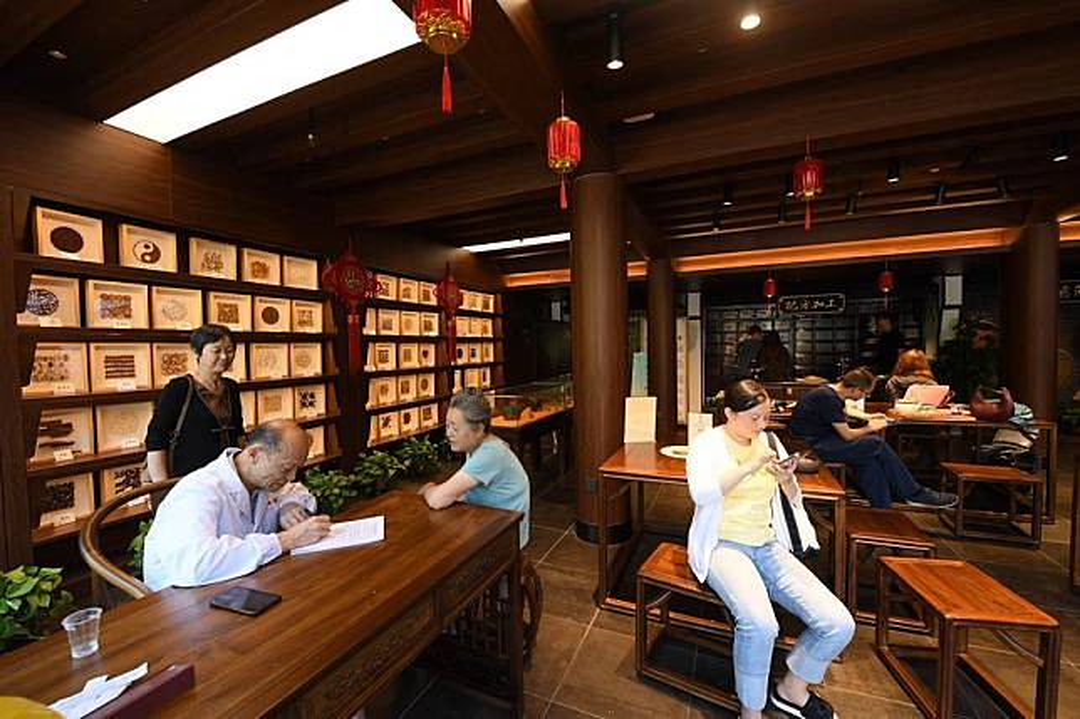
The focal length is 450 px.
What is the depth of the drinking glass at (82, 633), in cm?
95.8
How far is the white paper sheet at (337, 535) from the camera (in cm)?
153.8
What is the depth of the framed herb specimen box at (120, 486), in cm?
306.8
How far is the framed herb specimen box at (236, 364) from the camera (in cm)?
379.9
